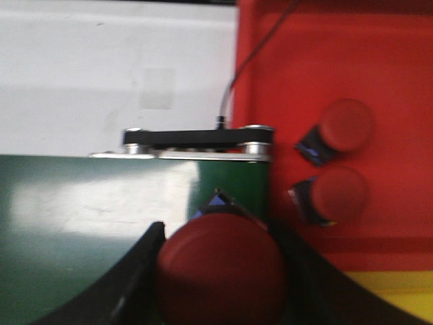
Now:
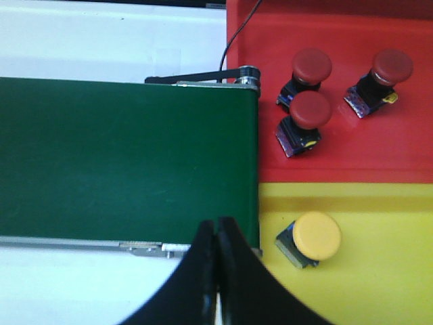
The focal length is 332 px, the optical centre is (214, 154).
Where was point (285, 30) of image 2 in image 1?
[313, 40]
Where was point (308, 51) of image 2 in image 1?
[343, 105]
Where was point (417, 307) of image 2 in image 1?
out of view
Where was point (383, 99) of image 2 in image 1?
out of view
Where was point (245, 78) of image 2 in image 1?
[255, 144]
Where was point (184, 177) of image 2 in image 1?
hidden
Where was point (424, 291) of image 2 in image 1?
out of view
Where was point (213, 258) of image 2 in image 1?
on the gripper
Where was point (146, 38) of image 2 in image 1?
[131, 52]
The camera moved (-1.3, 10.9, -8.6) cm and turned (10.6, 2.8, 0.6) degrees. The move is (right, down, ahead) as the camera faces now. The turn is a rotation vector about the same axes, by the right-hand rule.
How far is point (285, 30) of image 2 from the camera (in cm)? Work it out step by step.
In image 1: (313, 40)
Lens distortion: small
With the camera's turn undone = (313, 40) rotated by (-10.6, -2.8, -0.6) degrees = (291, 105)
Disparity in y = 105 − 30 = 75 px
Pixels from centre = 105 − 154 = -49 px
Depth = (focal length × move down − pixels from centre × move ahead) / disparity = (332 × 10.9 − (-49) × (-8.6)) / 75 = (3618.8 − 421.4) / 75 = 3197.4 / 75 = 42.6 cm
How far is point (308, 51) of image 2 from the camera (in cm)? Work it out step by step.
In image 1: (343, 105)
Lens distortion: small
With the camera's turn undone = (343, 105) rotated by (-10.6, -2.8, -0.6) degrees = (323, 166)
Disparity in y = 166 − 51 = 115 px
Pixels from centre = 166 − 154 = 12 px
Depth = (focal length × move down − pixels from centre × move ahead) / disparity = (332 × 10.9 − 12 × (-8.6)) / 115 = (3618.8 − (-103.2)) / 115 = 3722 / 115 = 32.4 cm
